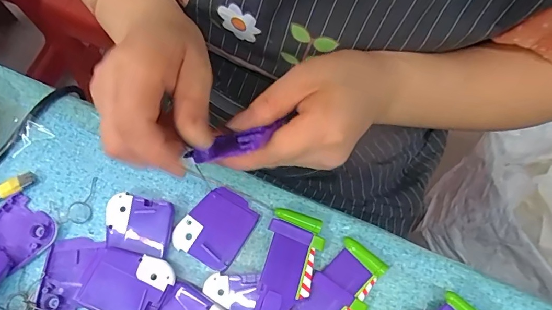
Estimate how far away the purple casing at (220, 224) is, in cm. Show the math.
Edge pixels: (236, 193), (195, 257)
Physical size ~ 6.2 cm
Size in pixels = sqrt((236 - 195)**2 + (257 - 193)**2) = 76 px
Focal length ~ 390 px
Distance = focal length * physical size / size in pixels = 390 * 6.2 / 76 = 31.8 cm
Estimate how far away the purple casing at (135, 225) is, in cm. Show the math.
Edge pixels: (105, 216), (171, 231)
Physical size ~ 5.4 cm
Size in pixels = sqrt((171 - 105)**2 + (231 - 216)**2) = 68 px
Distance = focal length * physical size / size in pixels = 390 * 5.4 / 68 = 31.0 cm
